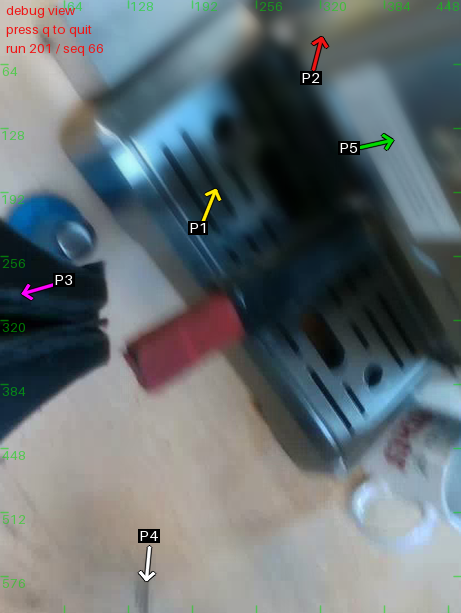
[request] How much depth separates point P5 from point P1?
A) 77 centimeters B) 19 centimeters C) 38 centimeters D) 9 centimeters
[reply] B) 19 centimeters
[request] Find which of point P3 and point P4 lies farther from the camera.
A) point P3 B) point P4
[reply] B) point P4
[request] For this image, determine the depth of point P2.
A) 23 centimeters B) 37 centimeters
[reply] A) 23 centimeters
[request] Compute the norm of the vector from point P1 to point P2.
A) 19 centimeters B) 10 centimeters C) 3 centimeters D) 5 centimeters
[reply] A) 19 centimeters
